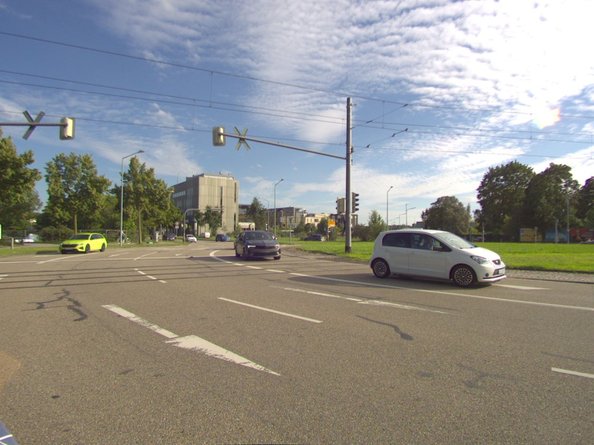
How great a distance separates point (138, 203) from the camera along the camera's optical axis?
4409 centimetres

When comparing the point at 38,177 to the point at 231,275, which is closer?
the point at 231,275

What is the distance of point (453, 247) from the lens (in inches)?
415

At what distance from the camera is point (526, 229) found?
260 feet

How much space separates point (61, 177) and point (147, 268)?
25386 millimetres

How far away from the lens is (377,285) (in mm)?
10008

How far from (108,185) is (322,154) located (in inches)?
948

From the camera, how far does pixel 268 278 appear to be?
11350mm

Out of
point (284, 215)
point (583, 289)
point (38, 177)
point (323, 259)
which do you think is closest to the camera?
point (583, 289)

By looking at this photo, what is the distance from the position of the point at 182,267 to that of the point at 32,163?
56.2ft

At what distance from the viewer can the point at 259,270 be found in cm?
1362

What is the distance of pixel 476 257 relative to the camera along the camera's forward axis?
10.2 m

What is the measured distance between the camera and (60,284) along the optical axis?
33.1 feet

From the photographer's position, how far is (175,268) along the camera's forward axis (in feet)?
48.8

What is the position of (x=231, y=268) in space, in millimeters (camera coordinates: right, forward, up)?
(-2636, 14736, -1796)

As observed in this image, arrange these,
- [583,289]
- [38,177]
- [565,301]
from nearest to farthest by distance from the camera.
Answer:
[565,301] → [583,289] → [38,177]

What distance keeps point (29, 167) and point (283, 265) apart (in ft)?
68.4

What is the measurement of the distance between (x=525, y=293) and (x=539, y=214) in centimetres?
7721

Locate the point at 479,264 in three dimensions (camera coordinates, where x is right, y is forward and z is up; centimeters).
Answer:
(475, 1012, -107)

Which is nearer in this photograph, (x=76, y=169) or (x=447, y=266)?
(x=447, y=266)

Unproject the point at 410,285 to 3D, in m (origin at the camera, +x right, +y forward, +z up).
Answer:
(2.95, 9.98, -1.61)

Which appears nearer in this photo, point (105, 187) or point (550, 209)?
point (105, 187)

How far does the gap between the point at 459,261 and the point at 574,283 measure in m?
3.54
